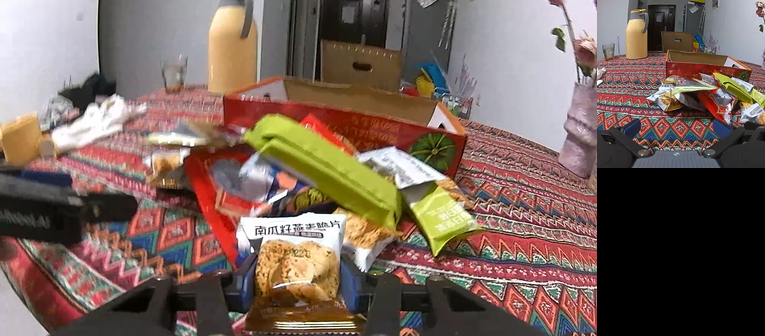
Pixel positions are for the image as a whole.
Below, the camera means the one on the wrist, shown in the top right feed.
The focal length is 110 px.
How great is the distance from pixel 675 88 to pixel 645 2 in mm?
4775

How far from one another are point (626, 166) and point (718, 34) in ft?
7.744

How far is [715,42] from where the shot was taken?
2.149m

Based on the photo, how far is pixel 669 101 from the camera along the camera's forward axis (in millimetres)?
232

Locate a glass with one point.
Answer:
(608, 51)

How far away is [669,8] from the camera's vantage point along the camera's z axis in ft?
13.216

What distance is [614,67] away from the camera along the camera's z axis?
49.1 cm

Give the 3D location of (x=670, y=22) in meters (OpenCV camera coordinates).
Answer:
(-0.435, -2.665, 4.311)

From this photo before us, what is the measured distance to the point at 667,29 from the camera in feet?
14.581

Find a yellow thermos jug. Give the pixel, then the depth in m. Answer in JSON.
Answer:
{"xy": [636, 36], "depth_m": 0.572}

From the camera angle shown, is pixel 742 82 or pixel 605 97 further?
pixel 742 82

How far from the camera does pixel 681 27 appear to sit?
4457 mm

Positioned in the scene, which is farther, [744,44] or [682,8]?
[682,8]

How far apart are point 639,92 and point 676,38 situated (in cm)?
110.5

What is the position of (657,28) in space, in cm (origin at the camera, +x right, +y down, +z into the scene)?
(-98.7, -242.1, 436.7)

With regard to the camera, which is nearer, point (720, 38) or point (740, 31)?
point (740, 31)

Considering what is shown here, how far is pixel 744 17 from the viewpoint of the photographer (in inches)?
44.66

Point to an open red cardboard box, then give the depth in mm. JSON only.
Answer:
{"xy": [706, 67], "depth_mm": 357}

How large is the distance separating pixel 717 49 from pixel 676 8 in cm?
327.7

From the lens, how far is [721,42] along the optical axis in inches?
75.18

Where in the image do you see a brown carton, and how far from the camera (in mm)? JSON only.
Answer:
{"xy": [699, 58], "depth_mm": 571}
